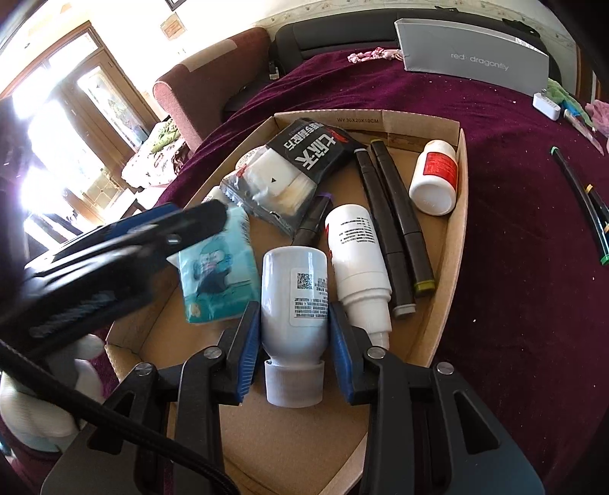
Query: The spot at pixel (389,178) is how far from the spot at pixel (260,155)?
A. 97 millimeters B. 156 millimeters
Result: A
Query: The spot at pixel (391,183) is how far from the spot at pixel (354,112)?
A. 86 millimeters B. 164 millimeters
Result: A
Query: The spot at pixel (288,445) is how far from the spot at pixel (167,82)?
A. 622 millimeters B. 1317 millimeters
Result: B
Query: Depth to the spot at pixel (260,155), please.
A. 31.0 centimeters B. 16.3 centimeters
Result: B
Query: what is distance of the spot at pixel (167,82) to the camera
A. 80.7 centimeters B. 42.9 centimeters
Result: A
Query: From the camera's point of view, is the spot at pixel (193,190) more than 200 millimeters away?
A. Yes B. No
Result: A
